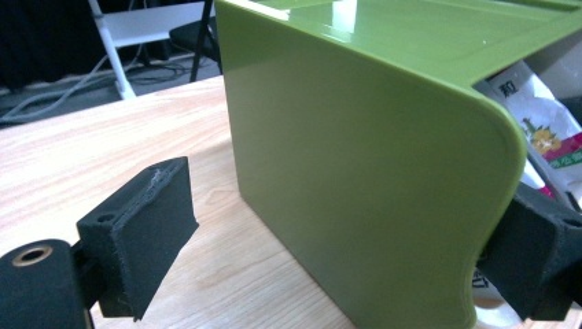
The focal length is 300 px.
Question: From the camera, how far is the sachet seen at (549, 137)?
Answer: 15.1cm.

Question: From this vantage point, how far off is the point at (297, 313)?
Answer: 15.4cm.

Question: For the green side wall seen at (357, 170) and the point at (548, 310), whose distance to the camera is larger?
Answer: The green side wall seen at (357, 170).

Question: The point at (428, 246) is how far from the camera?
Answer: 8.7cm.

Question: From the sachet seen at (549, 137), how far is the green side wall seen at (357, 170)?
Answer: 12.2cm.

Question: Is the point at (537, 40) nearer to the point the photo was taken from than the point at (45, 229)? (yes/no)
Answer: Yes.

